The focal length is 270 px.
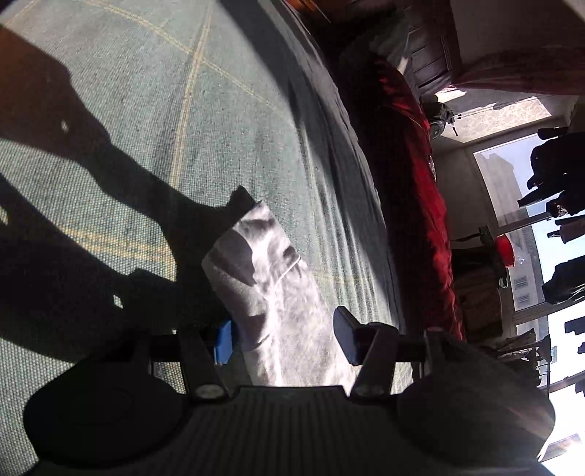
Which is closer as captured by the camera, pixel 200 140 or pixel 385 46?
pixel 200 140

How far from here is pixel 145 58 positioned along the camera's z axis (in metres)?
0.120

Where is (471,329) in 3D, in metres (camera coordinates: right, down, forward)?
(1.139, 0.518, 1.377)

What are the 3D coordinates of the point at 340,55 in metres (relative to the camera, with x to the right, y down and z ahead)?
(0.158, -0.589, 0.681)

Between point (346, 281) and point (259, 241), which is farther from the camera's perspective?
point (346, 281)

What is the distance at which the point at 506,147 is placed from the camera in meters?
1.748

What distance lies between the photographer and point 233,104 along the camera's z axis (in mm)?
188

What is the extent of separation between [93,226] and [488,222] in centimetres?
247.8

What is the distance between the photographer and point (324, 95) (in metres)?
0.438

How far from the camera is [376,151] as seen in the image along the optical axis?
25.89 inches

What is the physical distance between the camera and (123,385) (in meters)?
0.056

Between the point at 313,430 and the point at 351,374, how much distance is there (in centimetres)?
20.7

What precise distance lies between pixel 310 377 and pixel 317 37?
0.910 m

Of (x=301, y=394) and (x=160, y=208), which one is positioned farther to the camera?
(x=160, y=208)

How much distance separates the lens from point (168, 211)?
0.123 m

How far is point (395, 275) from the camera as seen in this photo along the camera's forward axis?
19.49 inches

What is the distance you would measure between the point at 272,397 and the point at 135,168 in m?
0.113
